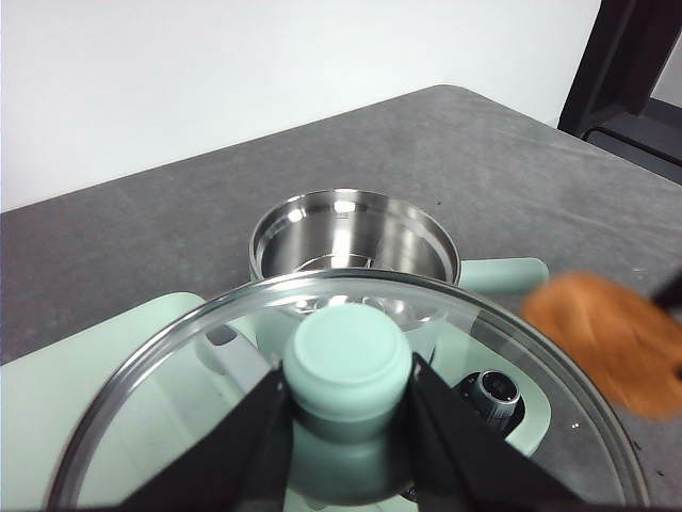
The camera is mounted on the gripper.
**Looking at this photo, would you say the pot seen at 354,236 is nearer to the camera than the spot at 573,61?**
Yes

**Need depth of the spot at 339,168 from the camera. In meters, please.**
Looks like 0.715 meters.

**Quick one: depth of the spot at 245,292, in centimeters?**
Its depth is about 16.5 centimeters.

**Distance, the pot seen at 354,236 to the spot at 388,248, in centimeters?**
Best guess: 3.2 centimeters.

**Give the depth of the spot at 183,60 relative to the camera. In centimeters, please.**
Somewhere near 61.3 centimeters.

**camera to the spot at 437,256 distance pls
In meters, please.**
I'd say 0.380 meters.

